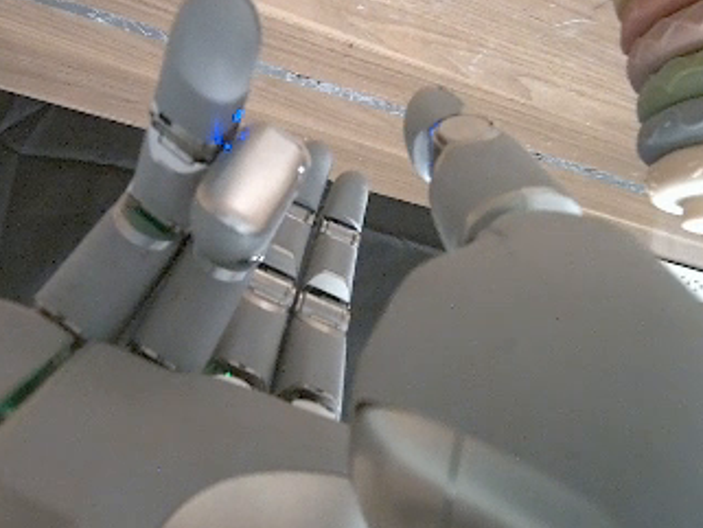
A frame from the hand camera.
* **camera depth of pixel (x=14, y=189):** 512 millimetres.
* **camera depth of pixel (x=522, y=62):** 342 millimetres.
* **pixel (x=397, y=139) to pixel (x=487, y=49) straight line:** 179 millimetres.
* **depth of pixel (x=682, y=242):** 726 millimetres.
